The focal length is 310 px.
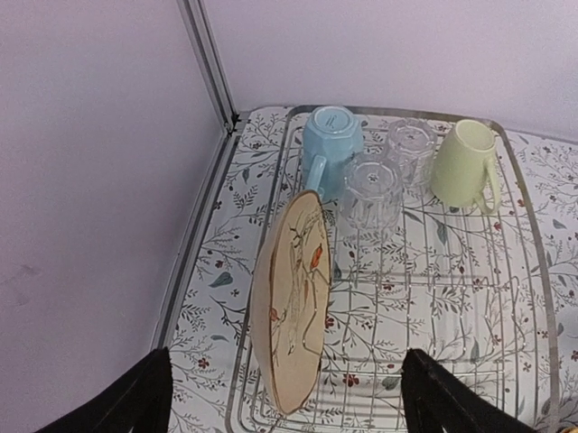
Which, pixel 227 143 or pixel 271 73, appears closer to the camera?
pixel 271 73

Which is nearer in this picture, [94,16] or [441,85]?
[94,16]

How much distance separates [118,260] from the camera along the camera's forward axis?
1.114ft

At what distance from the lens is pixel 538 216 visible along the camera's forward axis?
38.2 centimetres

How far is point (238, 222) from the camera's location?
0.45m

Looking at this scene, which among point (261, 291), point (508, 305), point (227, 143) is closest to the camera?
point (261, 291)

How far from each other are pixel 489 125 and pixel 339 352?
1.645 ft

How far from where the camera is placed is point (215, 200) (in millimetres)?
477

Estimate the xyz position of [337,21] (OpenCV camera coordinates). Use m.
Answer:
(0.080, -0.300, 0.415)

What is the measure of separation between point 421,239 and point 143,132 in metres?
0.40

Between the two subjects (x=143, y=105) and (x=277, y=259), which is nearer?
(x=277, y=259)

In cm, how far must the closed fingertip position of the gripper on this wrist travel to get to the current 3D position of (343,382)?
27.0

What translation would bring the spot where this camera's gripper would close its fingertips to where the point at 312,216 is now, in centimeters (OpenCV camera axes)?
(2.5, -4.8, 21.2)

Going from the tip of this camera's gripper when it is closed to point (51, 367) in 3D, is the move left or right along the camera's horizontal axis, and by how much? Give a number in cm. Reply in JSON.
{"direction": "left", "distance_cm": 23.9}

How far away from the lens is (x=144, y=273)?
0.39m

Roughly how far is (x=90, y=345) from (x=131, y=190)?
7.83 inches

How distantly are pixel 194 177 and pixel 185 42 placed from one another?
0.23 metres

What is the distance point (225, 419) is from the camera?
30.2cm

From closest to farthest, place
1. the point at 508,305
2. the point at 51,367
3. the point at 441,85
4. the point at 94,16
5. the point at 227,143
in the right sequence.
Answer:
1. the point at 51,367
2. the point at 94,16
3. the point at 508,305
4. the point at 441,85
5. the point at 227,143

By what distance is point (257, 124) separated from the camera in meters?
0.56

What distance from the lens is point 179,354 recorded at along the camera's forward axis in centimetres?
35.2

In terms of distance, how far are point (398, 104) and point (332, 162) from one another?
0.918 ft

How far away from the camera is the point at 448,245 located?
384 mm

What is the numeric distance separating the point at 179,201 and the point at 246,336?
0.24 meters

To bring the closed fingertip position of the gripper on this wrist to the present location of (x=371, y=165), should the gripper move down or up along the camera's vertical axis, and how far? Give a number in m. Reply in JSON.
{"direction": "up", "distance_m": 0.104}

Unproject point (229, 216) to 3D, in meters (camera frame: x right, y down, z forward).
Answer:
(-0.084, 0.006, 0.457)

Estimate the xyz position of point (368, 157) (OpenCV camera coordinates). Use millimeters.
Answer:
(93, -62, 338)
